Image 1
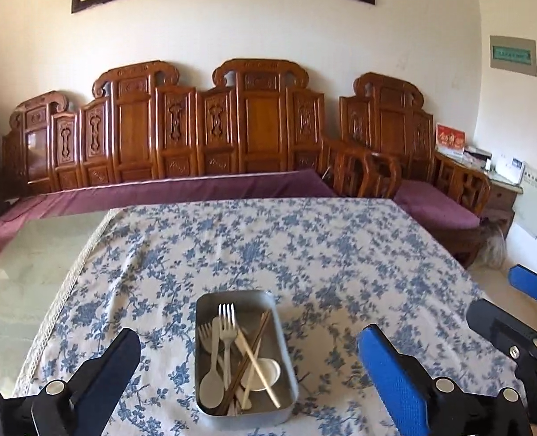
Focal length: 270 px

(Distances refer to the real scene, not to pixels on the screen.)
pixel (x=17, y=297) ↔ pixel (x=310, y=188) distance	1.22 m
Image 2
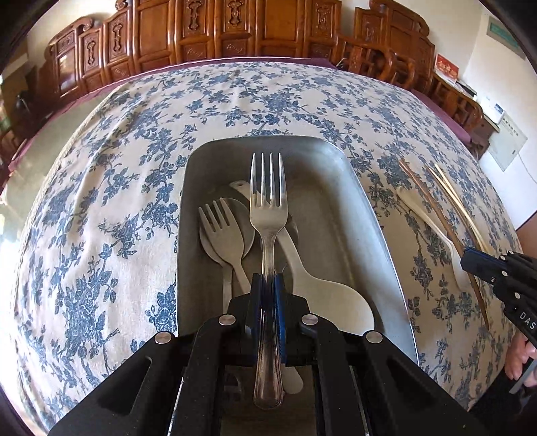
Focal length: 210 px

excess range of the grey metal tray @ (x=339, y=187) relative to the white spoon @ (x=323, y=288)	0.04 m
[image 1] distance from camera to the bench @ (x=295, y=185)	1.33 m
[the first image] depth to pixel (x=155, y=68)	1.25 m
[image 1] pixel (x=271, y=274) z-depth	0.55 m
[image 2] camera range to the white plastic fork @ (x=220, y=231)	0.15 m
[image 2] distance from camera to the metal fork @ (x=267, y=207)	0.15 m
